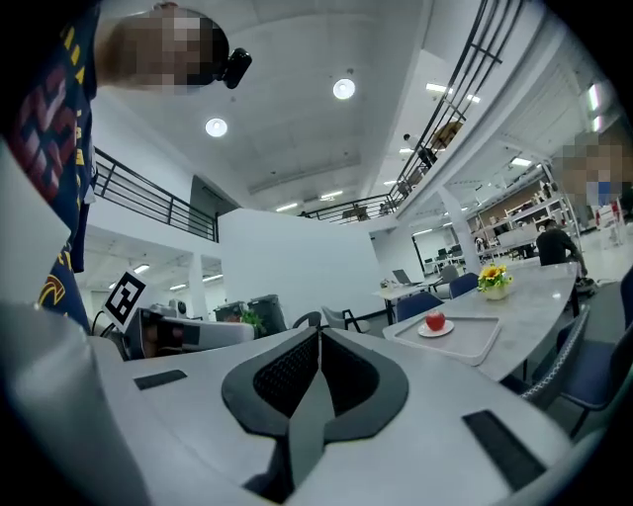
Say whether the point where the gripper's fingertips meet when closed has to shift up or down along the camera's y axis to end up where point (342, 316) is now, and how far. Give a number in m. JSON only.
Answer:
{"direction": "down", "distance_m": 0.745}

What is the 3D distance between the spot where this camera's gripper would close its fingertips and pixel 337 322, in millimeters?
1615

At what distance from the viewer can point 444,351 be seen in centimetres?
33.1

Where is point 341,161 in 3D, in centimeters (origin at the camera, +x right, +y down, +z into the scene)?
(107.0, -424.2, 590.8)

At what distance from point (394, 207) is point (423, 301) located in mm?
5048

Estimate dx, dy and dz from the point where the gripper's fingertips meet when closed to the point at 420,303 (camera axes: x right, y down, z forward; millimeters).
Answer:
(706, 261, 767)

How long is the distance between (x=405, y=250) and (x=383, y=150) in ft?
12.675

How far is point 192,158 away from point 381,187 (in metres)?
8.143

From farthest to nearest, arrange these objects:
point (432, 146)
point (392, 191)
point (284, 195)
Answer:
point (284, 195) → point (392, 191) → point (432, 146)

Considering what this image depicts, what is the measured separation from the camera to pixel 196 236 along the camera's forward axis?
114.74 inches

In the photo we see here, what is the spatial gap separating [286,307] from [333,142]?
5921mm

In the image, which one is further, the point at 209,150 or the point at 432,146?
the point at 209,150

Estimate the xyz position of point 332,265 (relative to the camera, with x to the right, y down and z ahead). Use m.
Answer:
(0.345, 0.179, 3.342)

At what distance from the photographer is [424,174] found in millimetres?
3208

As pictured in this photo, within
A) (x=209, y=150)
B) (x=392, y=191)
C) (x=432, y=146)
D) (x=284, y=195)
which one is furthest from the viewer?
(x=284, y=195)

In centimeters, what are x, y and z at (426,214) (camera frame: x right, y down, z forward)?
(398.5, -155.5, 464.9)

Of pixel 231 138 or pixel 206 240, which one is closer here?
pixel 206 240

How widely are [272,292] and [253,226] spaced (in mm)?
1715

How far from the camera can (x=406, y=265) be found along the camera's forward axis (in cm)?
551.6

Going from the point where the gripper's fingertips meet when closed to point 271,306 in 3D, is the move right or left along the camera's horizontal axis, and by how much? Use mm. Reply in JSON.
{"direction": "left", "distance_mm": 850}

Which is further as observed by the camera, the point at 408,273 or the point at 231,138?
the point at 408,273

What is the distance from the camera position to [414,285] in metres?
1.618

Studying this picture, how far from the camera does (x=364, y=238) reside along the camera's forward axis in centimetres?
342.5

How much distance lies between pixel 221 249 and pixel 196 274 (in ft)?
3.419

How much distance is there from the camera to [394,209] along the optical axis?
16.453 ft

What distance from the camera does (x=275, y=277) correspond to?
11.038 ft

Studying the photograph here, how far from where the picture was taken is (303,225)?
3.525 m
